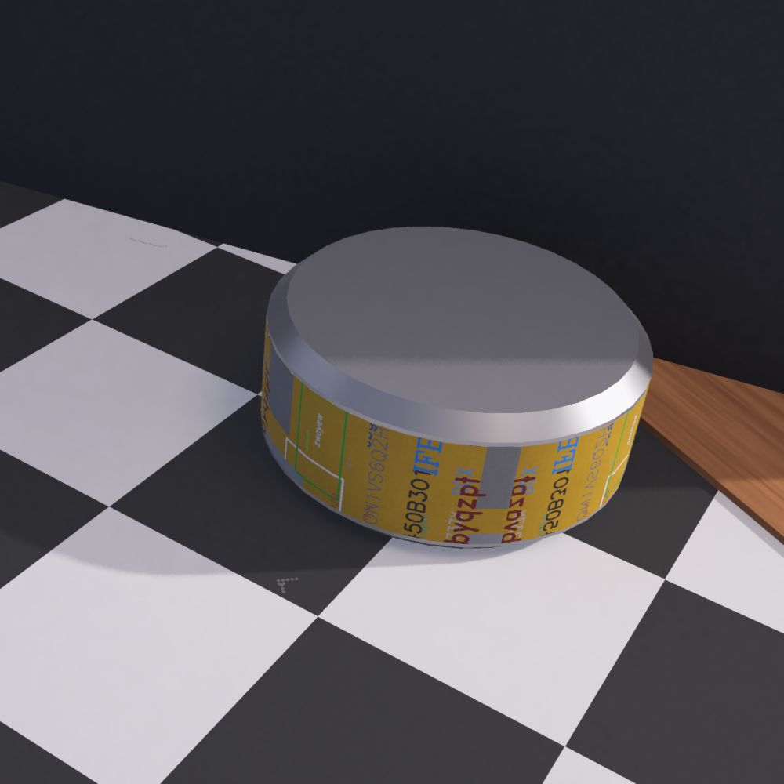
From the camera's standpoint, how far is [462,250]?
280 mm

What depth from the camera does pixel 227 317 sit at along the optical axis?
310mm

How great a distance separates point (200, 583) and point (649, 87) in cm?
15.4

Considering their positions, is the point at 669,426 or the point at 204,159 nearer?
the point at 669,426

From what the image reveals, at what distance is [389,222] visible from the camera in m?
0.32

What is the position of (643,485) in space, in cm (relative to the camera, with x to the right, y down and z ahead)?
(5.7, 2.1, 27.1)

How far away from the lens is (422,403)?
227 mm

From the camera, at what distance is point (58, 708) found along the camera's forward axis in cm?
20.2

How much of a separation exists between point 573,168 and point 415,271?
2.16 inches

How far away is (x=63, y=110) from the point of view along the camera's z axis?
33.9cm

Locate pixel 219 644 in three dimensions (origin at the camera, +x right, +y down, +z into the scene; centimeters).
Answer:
(-3.2, 4.7, 21.8)

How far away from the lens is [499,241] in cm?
28.6

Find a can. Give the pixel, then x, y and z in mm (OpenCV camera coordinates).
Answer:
(451, 386), at (12, -1, 233)

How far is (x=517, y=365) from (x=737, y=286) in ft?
0.28

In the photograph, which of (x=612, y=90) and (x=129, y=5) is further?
(x=129, y=5)

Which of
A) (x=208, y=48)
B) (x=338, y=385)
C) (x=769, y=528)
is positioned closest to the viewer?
(x=338, y=385)

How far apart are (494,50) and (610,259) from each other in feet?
0.20

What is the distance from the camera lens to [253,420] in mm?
275
